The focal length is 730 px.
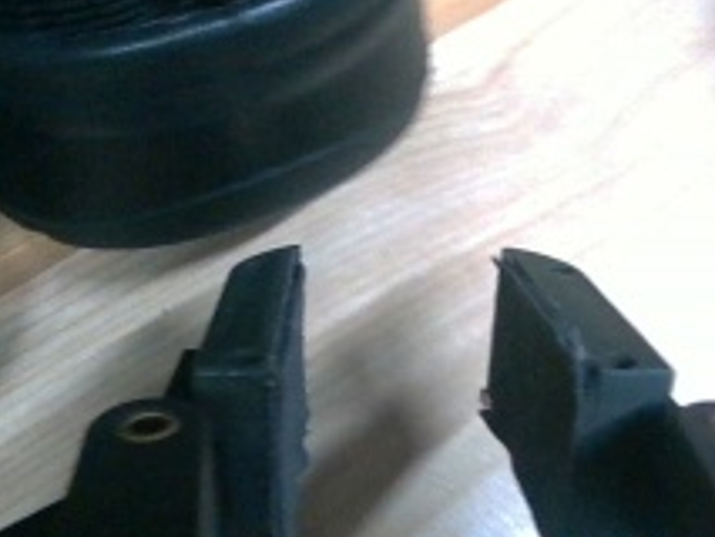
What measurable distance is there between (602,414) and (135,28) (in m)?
0.07

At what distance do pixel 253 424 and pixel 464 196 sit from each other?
0.266 ft

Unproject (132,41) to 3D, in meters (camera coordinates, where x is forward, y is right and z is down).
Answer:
(0.088, -0.027, -0.027)

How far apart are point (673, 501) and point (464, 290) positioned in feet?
0.22

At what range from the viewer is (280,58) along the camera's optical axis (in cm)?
9.4

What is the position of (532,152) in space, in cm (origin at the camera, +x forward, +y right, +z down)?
(14.8, 3.5, -2.3)

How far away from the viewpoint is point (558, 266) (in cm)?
9.3

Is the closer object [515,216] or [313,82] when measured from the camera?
[313,82]

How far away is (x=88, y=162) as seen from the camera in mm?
99

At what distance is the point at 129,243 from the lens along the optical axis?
0.11 meters

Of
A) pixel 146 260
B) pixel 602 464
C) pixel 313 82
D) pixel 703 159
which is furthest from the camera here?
pixel 703 159

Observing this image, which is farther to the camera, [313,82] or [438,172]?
[438,172]

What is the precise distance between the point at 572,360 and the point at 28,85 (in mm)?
74

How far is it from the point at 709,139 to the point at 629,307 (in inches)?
1.74

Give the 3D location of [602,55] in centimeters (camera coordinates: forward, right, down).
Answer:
(16.0, 5.3, -4.6)

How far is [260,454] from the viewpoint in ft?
0.24

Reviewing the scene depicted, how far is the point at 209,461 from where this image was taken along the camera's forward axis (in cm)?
6.6

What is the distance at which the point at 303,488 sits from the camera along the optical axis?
0.385 ft

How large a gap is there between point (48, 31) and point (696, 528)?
89mm

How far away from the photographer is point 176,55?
8.9cm

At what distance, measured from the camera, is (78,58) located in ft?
0.29

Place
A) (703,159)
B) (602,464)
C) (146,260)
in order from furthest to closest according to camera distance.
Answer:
(703,159) > (146,260) > (602,464)
